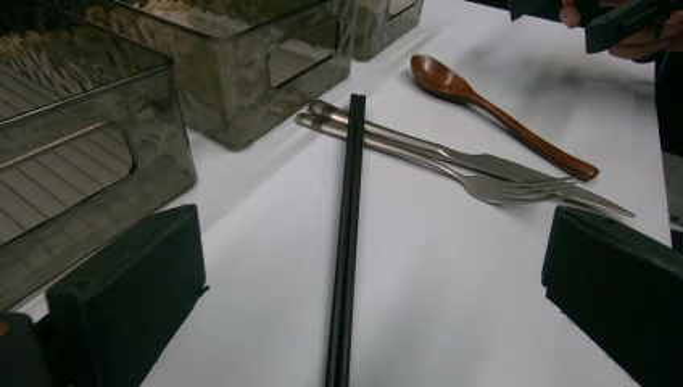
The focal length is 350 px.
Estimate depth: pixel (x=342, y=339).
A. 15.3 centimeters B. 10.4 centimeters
A
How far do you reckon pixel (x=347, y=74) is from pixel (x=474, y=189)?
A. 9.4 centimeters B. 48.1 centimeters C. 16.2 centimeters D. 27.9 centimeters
C
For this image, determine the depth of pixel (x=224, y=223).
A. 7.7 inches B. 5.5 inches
A
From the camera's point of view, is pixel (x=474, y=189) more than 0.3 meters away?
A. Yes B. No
B
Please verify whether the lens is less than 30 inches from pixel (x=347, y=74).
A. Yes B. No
A
